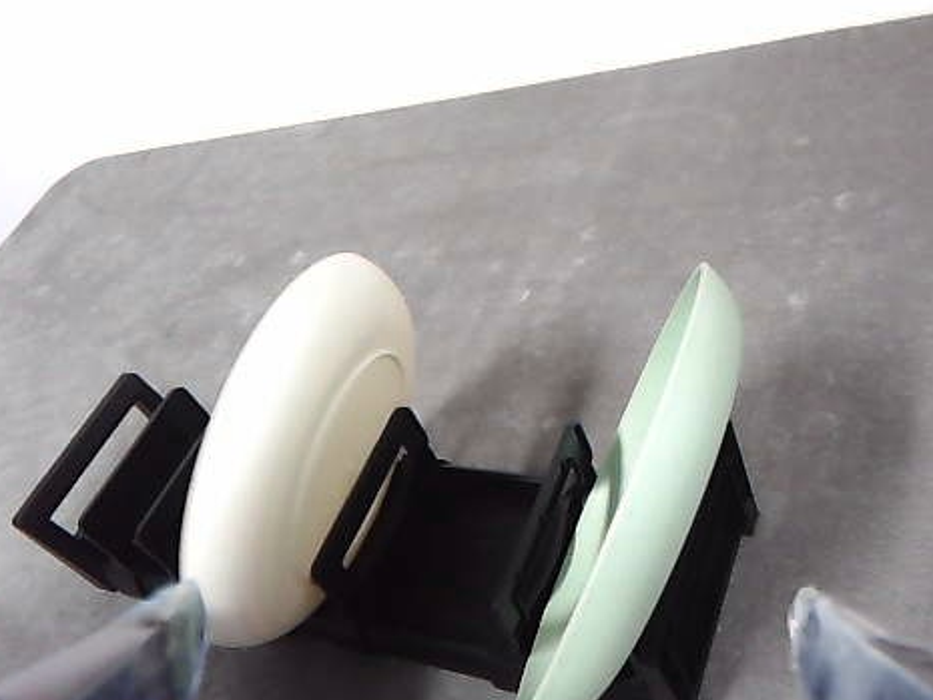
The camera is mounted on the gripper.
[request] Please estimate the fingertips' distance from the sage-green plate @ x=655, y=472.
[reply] 146 mm
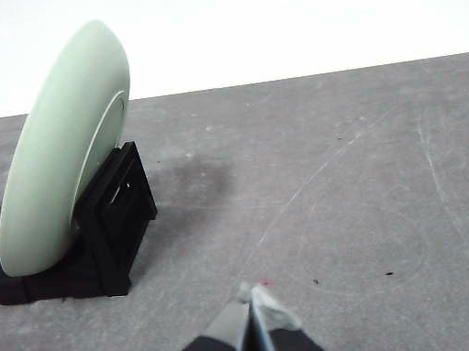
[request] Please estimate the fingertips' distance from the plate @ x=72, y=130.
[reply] 153 mm
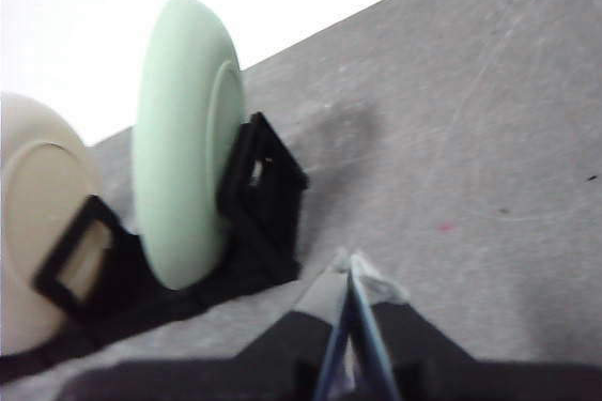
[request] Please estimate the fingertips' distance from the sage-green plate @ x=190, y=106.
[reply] 153 mm
